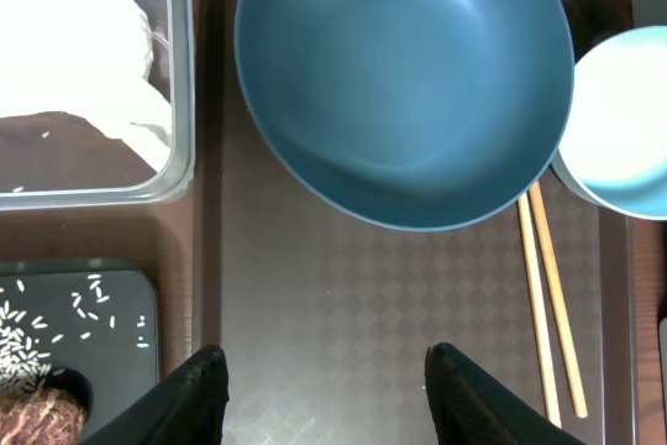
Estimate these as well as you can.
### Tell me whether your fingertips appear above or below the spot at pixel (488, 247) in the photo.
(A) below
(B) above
A

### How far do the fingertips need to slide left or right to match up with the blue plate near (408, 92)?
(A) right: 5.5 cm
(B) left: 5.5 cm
A

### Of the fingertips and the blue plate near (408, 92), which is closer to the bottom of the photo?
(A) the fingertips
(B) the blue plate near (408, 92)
A

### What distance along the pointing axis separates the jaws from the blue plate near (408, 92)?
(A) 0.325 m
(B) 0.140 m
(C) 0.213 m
C

